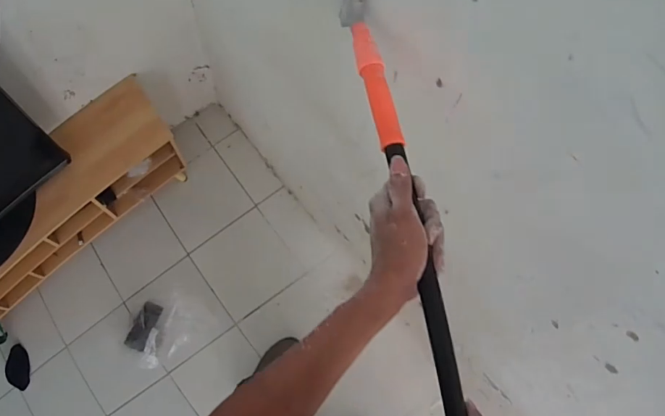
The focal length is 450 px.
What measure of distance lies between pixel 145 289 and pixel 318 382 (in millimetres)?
1261

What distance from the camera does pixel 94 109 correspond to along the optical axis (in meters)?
1.23

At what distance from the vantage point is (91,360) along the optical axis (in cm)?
136.4

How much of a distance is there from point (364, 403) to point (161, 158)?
1044 mm

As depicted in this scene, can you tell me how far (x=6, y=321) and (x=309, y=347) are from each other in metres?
1.66

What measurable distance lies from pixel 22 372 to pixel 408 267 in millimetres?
1649

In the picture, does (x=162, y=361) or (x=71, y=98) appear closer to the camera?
(x=71, y=98)

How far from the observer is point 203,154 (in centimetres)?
162.4

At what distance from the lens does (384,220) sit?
0.42 metres

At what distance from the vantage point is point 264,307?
4.804 ft

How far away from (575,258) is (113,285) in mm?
1477

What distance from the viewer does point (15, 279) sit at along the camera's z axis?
1.21 m

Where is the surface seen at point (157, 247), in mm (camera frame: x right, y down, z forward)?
(-624, 140, 1508)

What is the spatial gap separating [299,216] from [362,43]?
1.10 metres

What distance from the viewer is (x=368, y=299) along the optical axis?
402 millimetres

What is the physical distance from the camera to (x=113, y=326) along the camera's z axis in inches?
54.71

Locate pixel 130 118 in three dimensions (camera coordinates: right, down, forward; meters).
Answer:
(-0.595, -0.262, 1.201)

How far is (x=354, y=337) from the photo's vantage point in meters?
0.40

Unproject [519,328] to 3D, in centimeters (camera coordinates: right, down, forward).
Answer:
(33.2, 21.4, 72.7)
